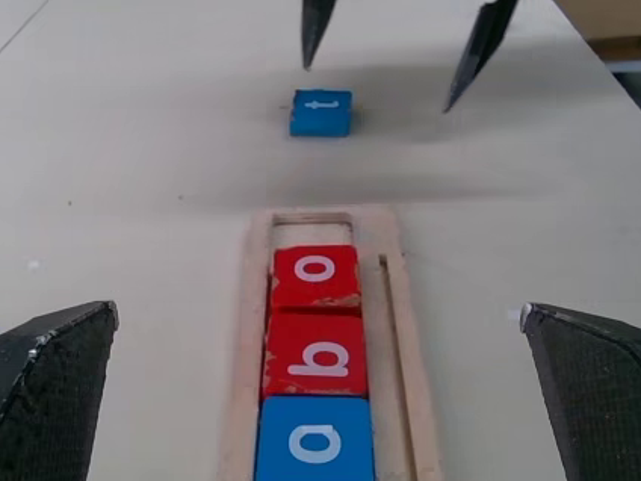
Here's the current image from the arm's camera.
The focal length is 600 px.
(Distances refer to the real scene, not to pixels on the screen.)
What's the length of the vector from the point at <224, 307> to the point at <593, 397>? Answer in a sentence.
Answer: The point at <593, 397> lies at a distance from the point at <224, 307> of about 15.2 centimetres.
How far is the point at <593, 397> from me, looking through this camera? Answer in a sentence.
Answer: The scene depth at the point at <593, 397> is 8.4 centimetres.
Give me the depth of the point at <138, 209>. Answer in a sentence.
Answer: The point at <138, 209> lies at roughly 26.3 centimetres from the camera.
Checking: how far is the point at <268, 477> from my camera right now? Answer in a sentence.
Answer: Relative to the camera, the point at <268, 477> sits at a depth of 15.5 centimetres.
